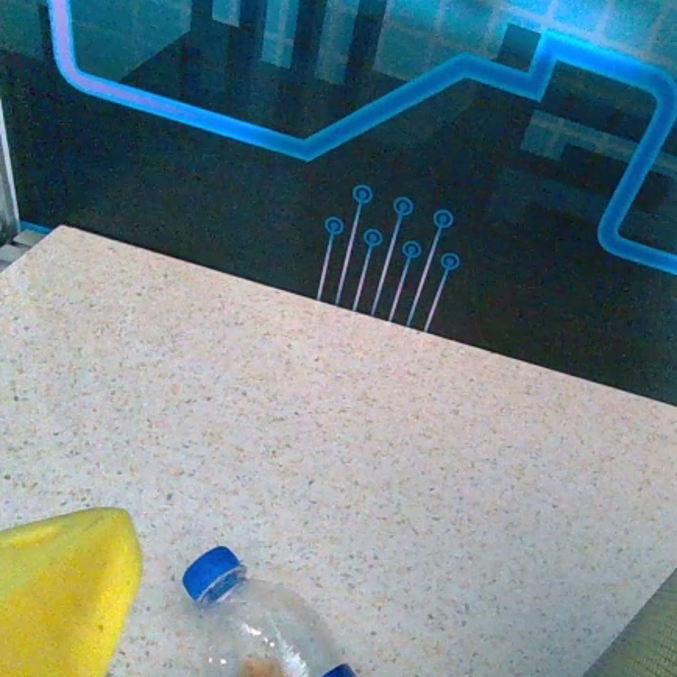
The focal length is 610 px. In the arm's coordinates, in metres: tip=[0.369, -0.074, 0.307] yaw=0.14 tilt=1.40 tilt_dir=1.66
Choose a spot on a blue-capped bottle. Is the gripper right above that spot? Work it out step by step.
Blue-capped bottle: pixel (264, 634)
Going straight down, the gripper lands: below the image
Offset right in the image ~ -0.015 m
Offset up in the image ~ 0.094 m
Image right, in the arm's axes = (cos(yaw), sin(yaw)) = (cos(0.14), sin(0.14)) = (0.990, 0.140)
Image up, in the arm's axes = (-sin(yaw), cos(yaw)) = (-0.140, 0.990)
Move = offset right * image right + offset up * image up = -0.015 * (0.990, 0.140) + 0.094 * (-0.140, 0.990) = (-0.028, 0.091) m
New position = tip + move = (0.369, -0.074) + (-0.028, 0.091) = (0.341, 0.017) m
Distance to move = sqrt((-0.028)**2 + 0.091**2) = 0.095 m
Lined up (within 0.02 m)? 0.095 >= 0.02, so no
